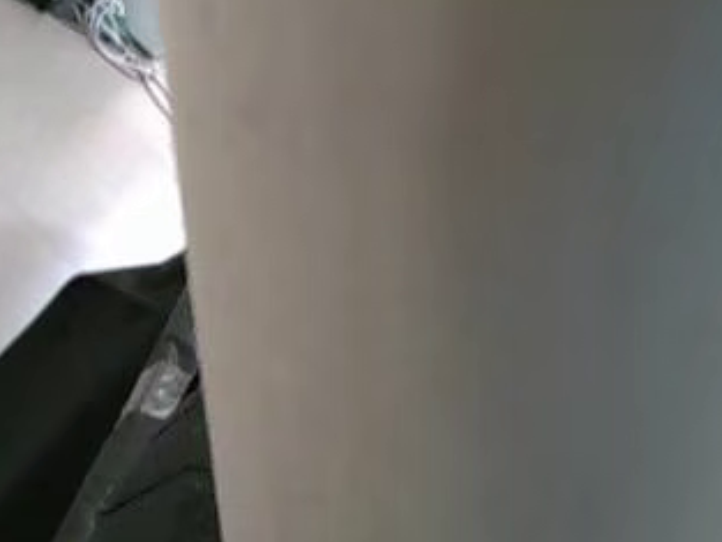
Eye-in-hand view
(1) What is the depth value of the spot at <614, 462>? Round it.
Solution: 2 inches
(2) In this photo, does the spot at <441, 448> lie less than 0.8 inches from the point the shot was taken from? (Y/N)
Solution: N
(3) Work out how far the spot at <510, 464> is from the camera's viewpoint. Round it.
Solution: 2 inches
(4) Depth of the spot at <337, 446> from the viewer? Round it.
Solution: 2 inches
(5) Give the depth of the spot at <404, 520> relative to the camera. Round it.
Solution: 2 inches
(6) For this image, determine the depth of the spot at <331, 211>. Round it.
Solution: 2 inches
